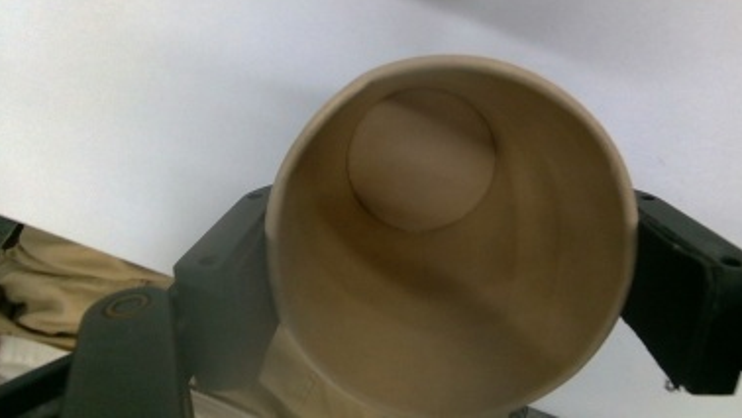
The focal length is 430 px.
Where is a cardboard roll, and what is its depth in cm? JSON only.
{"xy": [450, 224], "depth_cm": 15.0}
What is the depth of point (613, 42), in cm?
22.4
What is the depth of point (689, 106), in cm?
23.5
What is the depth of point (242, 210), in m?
0.08
